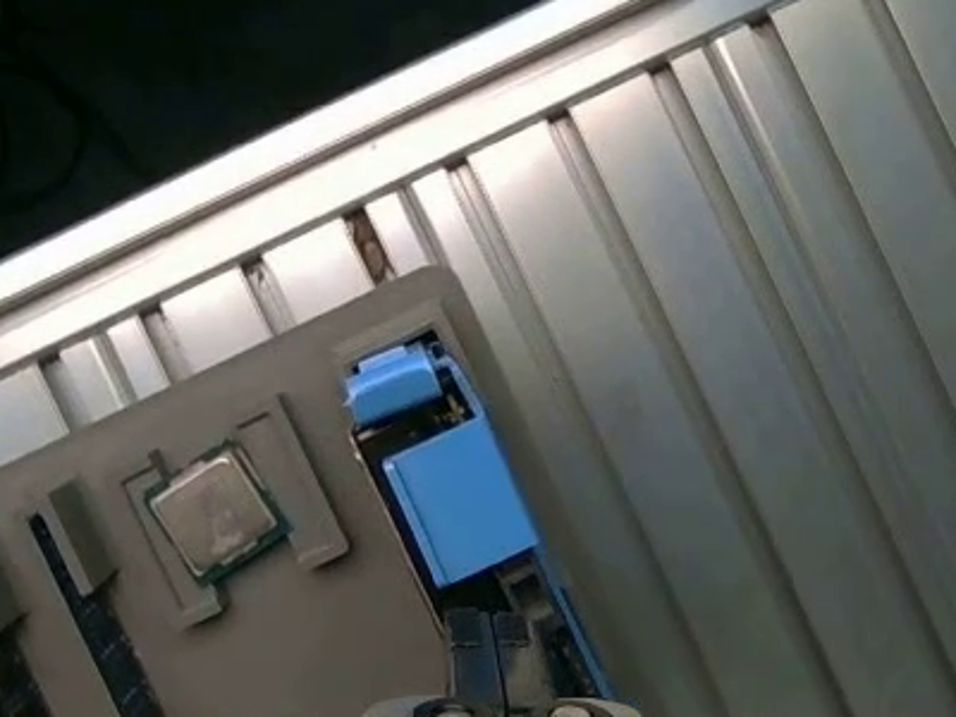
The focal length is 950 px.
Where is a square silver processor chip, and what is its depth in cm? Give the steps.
Pixel: (218, 517)
Edges: (188, 468), (244, 558)
Size in pixels = sqrt((244 - 188)^2 + (558 - 468)^2) = 106 px
Physical size: about 3.5 cm
Distance = focal length * physical size / size in pixels = 950 * 3.5 / 106 = 31.4 cm
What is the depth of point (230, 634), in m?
0.326
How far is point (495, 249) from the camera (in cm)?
33.5
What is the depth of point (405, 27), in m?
1.142
